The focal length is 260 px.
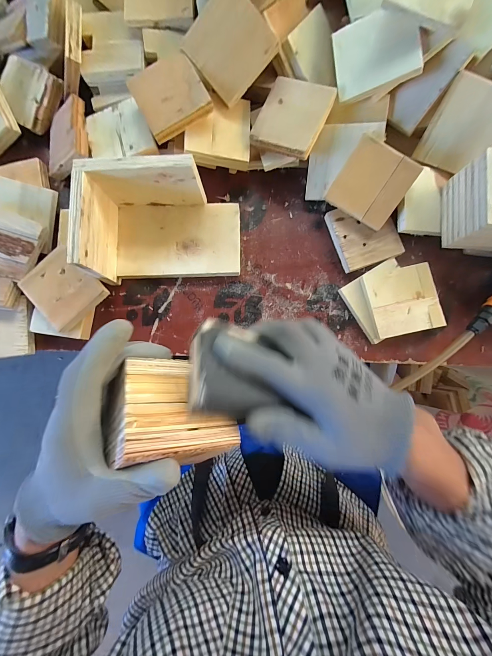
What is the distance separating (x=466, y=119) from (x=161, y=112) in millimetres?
379

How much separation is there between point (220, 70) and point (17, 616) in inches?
22.93

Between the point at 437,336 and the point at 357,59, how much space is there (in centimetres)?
37.0

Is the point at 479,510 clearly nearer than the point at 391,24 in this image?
Yes

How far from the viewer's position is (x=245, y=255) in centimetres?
38.9

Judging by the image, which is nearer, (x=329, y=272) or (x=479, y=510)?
(x=479, y=510)

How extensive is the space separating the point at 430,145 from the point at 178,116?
32.8 cm

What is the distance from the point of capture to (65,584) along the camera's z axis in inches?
9.03

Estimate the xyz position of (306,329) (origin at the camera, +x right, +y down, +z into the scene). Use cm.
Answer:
(5.6, 0.1, 24.2)

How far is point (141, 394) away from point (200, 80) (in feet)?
1.26

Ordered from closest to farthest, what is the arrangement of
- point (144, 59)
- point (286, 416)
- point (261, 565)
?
point (286, 416), point (261, 565), point (144, 59)

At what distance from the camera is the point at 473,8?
0.947 feet

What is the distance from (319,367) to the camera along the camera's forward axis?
215 mm

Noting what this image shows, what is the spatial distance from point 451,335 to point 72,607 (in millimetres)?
517

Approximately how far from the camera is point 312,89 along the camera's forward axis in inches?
13.27

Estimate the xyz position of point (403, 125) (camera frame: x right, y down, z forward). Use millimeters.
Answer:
(204, -264, 343)

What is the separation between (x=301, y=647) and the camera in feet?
0.66

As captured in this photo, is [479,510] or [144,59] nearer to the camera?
[479,510]

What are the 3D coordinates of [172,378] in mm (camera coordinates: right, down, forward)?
(-62, 42, 221)

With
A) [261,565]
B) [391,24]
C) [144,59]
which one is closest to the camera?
[261,565]

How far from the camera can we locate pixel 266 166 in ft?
1.20

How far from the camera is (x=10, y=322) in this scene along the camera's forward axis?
37.3 cm

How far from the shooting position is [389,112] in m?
0.35
